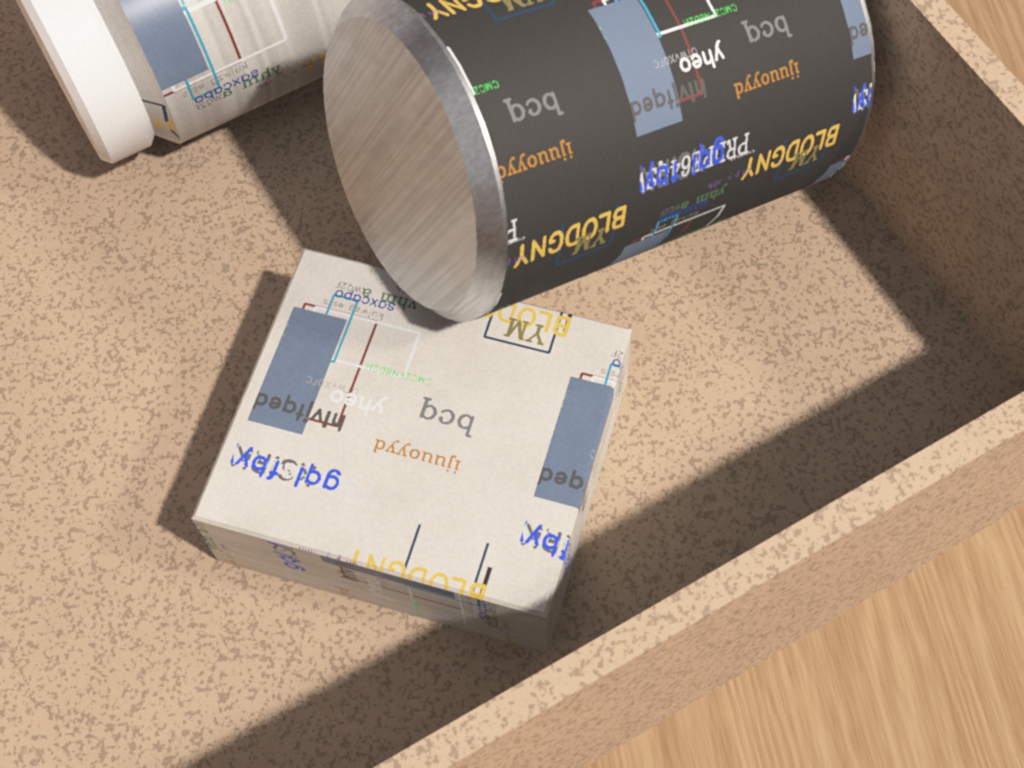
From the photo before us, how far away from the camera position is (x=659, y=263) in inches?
15.03

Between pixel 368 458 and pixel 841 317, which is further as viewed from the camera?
pixel 841 317

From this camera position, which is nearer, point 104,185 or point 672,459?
point 672,459

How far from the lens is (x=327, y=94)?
33.5 centimetres

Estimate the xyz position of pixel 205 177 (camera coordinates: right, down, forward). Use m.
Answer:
(-0.083, -0.056, 0.398)

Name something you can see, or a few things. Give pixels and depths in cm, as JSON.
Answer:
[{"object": "can", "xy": [579, 129], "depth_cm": 29.6}]

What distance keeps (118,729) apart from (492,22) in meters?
0.178

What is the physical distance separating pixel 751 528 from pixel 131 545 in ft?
0.488

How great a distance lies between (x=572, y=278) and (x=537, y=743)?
0.104 metres

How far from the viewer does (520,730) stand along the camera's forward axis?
262 mm

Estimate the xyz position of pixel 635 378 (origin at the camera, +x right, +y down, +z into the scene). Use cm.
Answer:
(3.1, -0.1, 36.7)

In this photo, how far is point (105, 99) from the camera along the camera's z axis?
1.168 ft

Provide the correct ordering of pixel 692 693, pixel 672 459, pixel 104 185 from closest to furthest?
1. pixel 692 693
2. pixel 672 459
3. pixel 104 185

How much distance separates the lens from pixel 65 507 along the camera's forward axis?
35.7 centimetres

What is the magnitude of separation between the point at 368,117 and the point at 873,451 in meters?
0.146

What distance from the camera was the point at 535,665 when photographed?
0.336 metres

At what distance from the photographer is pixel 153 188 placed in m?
0.397

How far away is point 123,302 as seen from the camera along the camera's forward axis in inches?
15.01
